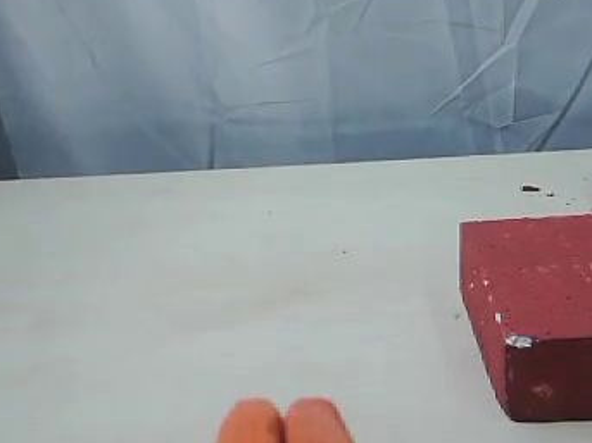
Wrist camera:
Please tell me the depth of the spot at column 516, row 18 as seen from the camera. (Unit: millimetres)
roughly 702 mm
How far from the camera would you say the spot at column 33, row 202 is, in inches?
roughly 26.6 in
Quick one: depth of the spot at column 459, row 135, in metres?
roughly 0.747 m
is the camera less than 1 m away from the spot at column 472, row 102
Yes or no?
yes
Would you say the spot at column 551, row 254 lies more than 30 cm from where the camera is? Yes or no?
yes
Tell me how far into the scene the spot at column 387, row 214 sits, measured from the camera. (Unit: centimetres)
roughly 61.4 cm
